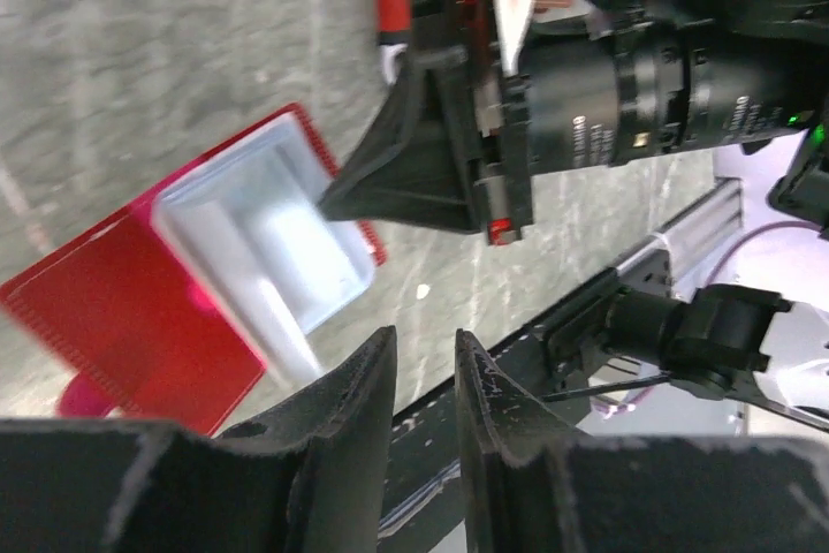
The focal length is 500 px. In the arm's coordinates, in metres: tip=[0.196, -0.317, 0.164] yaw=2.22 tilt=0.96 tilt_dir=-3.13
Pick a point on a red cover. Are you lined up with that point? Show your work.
Red cover: at (106, 298)
Going straight down, the gripper lands at: (267, 280)
Gap right in the picture ≈ -0.066 m
Gap up in the picture ≈ -0.004 m
Picture right, in the arm's axes = (cos(yaw), sin(yaw)) = (cos(2.22), sin(2.22)) = (-0.605, 0.797)
Picture up, in the arm's axes = (-sin(yaw), cos(yaw)) = (-0.797, -0.605)
Move = gap right × picture right + gap up × picture up = -0.066 × (-0.605, 0.797) + (-0.004) × (-0.797, -0.605) = (0.043, -0.050) m
Goal = tip + move = (0.196, -0.317) + (0.043, -0.050) = (0.239, -0.367) m
Distance to move = √(0.043² + (-0.050)²) = 0.066 m
Lined up (within 0.02 m)? 0.066 ≥ 0.02, so no
